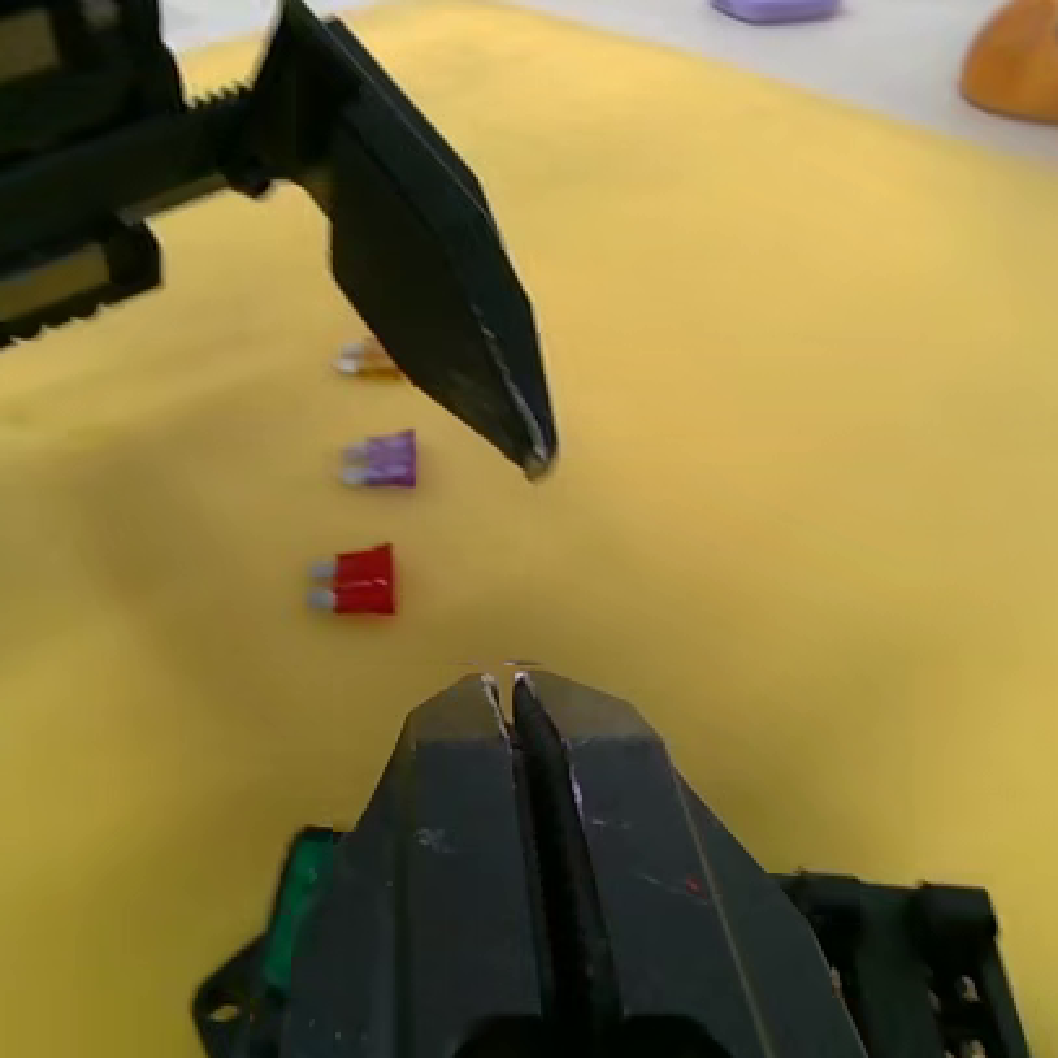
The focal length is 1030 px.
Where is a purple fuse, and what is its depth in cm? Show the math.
Pixel: (378, 461)
Edge pixels: (344, 460), (417, 460)
Apparent size = 417 − 344 = 73 px
Actual size ≈ 1.7 cm
Distance from the camera = focal length × actual size ÷ apparent size = 1030 × 1.7 ÷ 73 = 24.0 cm
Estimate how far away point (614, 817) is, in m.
0.070
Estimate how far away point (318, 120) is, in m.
0.147
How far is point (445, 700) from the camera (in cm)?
9.2
